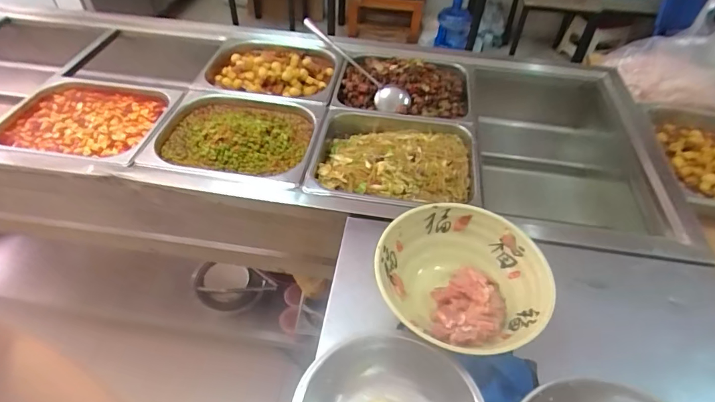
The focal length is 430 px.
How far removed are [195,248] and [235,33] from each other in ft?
1.900

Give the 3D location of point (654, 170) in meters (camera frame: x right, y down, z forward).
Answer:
(0.651, -0.067, 0.941)

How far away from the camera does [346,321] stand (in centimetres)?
59.6

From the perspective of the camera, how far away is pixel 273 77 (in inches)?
39.62

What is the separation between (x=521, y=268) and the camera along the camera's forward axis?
58.6 centimetres

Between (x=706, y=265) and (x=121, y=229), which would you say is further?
(x=121, y=229)

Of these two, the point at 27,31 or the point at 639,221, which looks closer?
the point at 639,221

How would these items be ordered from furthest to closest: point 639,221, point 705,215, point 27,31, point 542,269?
point 27,31 > point 639,221 > point 705,215 > point 542,269

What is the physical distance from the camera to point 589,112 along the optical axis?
1.065 meters

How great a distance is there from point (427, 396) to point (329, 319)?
163mm

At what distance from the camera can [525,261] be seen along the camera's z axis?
1.923ft

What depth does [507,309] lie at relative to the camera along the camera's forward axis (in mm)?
574

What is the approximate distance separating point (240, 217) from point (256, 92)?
33.7 centimetres

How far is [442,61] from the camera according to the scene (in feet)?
3.490

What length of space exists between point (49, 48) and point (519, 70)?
123.9cm

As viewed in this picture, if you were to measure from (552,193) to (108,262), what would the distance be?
4.252ft

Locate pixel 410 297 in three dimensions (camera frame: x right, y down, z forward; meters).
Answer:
(0.071, 0.131, 0.580)

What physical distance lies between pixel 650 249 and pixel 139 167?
2.880ft

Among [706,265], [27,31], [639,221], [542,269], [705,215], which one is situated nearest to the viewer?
[542,269]

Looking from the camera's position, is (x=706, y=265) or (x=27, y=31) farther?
(x=27, y=31)

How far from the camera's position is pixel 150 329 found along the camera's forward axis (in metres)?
1.315

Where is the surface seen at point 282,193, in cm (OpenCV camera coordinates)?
(-13.2, -1.4, 75.6)

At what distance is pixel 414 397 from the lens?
0.516 m
